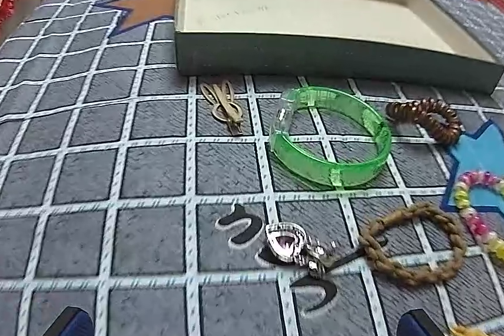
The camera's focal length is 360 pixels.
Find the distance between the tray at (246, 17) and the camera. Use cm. 30.9 centimeters
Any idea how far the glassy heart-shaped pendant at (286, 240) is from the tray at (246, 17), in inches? 9.5 inches
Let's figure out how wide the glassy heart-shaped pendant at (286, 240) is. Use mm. 18 millimeters
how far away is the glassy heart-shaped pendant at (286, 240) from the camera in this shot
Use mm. 164 millimeters
